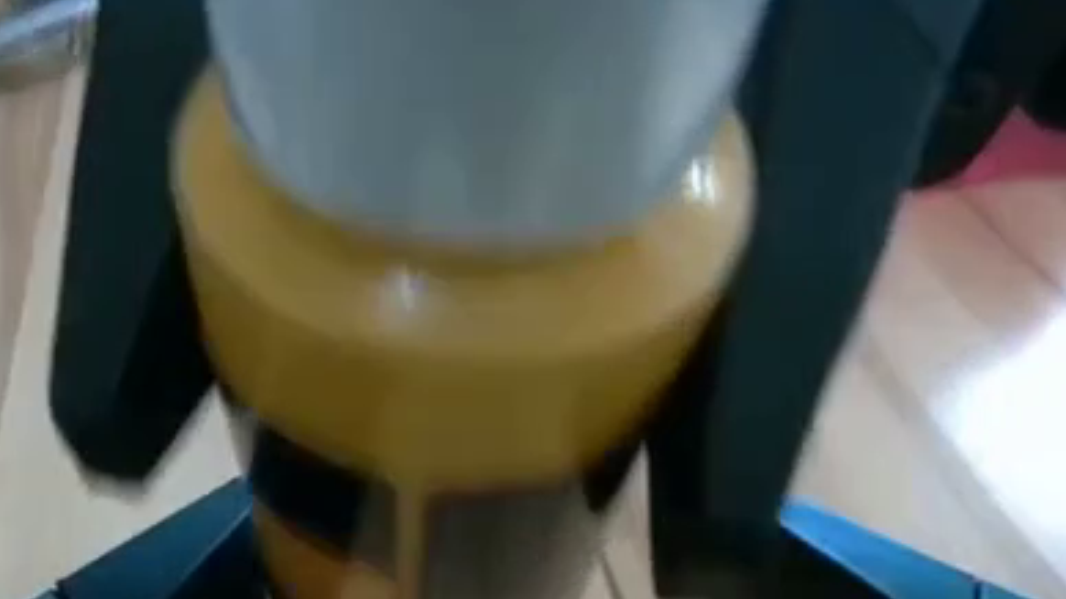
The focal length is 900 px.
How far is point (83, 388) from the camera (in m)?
0.05
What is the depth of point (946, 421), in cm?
30.1
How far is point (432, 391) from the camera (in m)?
0.05
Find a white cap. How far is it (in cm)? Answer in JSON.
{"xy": [487, 31], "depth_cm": 3.9}
